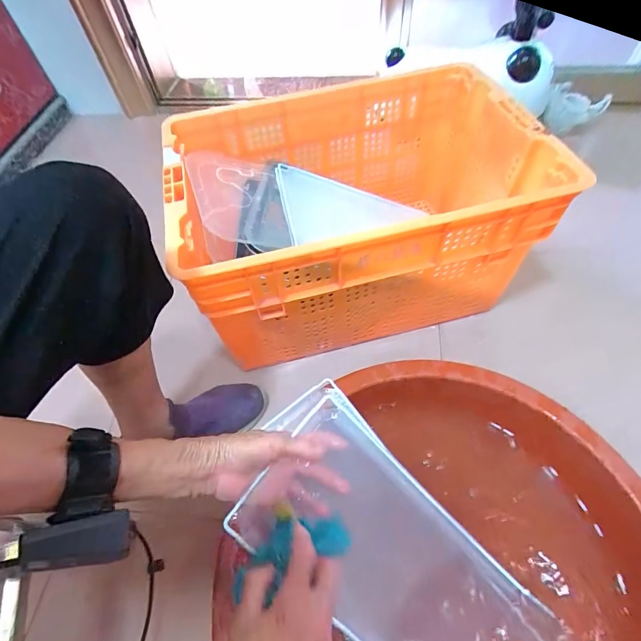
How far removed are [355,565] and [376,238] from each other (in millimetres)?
420

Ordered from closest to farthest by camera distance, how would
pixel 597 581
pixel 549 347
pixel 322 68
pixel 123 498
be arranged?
pixel 123 498 → pixel 597 581 → pixel 549 347 → pixel 322 68

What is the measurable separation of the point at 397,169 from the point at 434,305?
14.22 inches

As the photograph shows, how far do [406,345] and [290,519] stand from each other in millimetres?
465

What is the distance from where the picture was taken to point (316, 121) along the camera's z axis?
0.703 meters

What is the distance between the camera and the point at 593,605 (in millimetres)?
454

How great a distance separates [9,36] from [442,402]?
1481 millimetres

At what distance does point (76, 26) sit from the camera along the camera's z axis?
106.8cm

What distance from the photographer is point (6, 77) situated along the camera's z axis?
3.482 ft

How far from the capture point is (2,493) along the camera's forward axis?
0.259 meters

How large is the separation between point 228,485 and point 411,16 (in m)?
1.276

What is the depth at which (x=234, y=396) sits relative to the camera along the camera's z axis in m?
0.669

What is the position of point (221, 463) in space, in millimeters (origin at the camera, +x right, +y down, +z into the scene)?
(-93, 135, 355)

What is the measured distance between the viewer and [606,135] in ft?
3.908

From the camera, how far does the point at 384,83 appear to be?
27.92 inches

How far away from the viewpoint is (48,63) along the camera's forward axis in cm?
115.0

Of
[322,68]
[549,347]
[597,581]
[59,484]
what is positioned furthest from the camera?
[322,68]

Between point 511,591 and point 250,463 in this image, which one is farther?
point 511,591

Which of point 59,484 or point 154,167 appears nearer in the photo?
point 59,484

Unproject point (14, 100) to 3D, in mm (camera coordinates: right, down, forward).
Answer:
(-871, -625, 1070)

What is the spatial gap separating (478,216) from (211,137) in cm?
48.2

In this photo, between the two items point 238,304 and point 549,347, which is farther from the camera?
point 549,347

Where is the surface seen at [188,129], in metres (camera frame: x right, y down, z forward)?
(-0.235, -0.338, 0.667)
